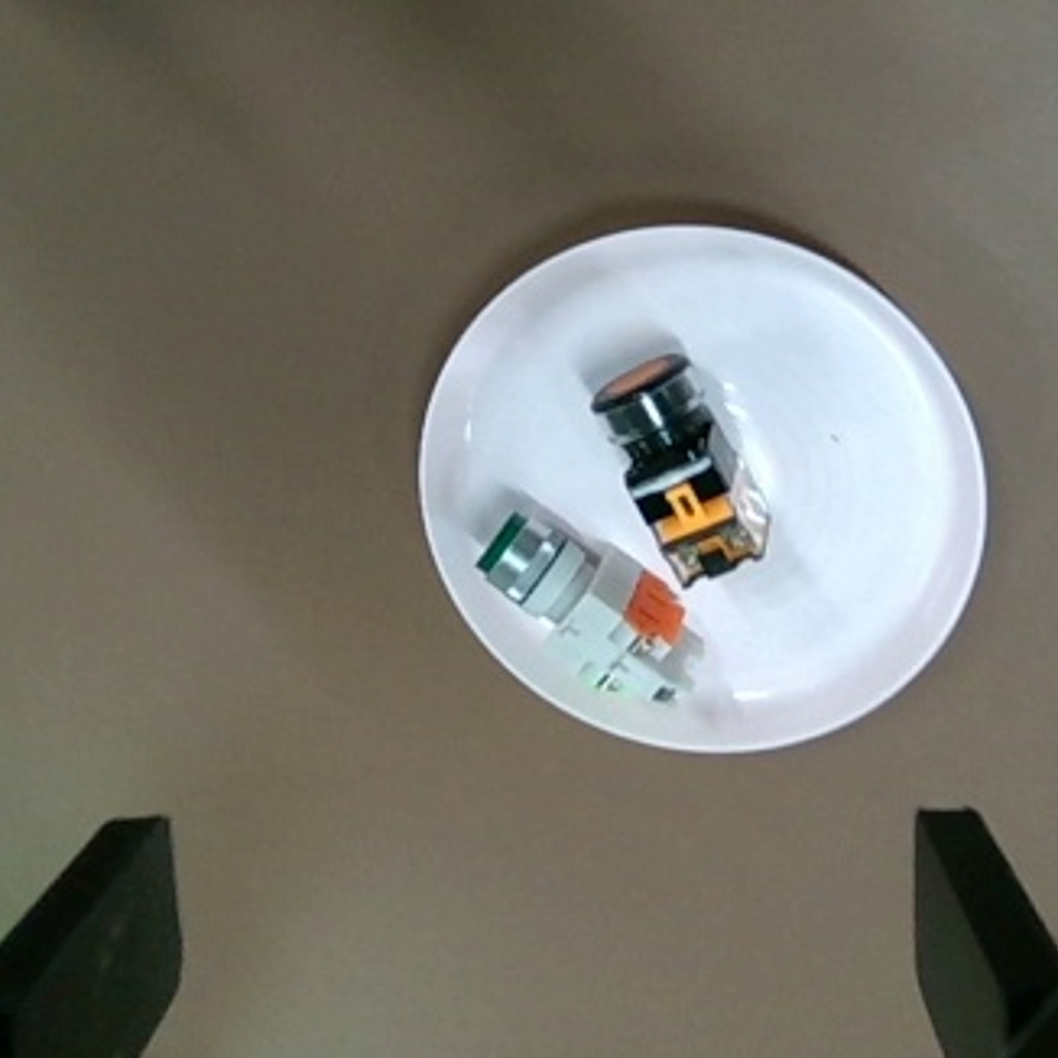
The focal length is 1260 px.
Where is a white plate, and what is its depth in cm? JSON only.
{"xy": [848, 420], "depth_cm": 39.7}
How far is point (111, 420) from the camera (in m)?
0.457
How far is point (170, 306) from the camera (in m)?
0.438
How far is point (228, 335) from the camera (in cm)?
43.8
